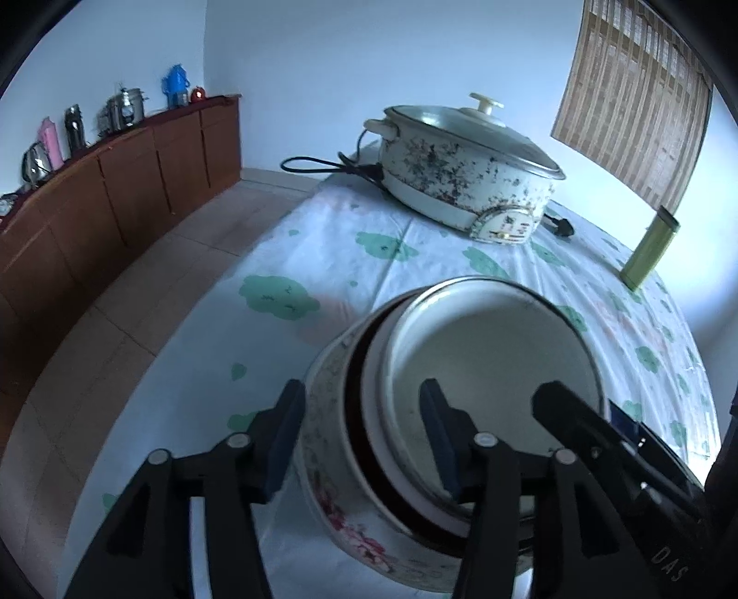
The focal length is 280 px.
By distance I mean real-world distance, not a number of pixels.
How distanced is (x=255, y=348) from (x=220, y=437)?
0.070m

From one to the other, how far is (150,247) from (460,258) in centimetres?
191.0

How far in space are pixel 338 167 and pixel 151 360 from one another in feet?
3.790

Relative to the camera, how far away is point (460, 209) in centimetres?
30.7

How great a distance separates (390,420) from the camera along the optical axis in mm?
85

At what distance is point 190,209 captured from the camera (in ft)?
5.471

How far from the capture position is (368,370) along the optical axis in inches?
3.77

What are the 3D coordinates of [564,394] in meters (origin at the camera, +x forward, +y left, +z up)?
(0.087, -0.081, -0.031)

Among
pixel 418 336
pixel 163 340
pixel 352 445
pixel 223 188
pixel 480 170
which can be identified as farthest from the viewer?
pixel 223 188

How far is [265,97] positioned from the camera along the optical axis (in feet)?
4.955

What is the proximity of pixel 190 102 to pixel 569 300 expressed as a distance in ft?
7.754

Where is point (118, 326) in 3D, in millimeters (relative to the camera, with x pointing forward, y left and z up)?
(1044, 1237, -59)

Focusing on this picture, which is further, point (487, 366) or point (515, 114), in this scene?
point (515, 114)

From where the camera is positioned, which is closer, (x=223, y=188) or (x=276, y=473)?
(x=276, y=473)

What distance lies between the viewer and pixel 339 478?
0.367 ft

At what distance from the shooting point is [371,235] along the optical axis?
0.306m

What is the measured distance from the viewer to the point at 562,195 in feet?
4.467

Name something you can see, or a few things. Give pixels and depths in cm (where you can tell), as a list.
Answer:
- green bottle (650, 248)
- electric pot (461, 184): 28.4 cm
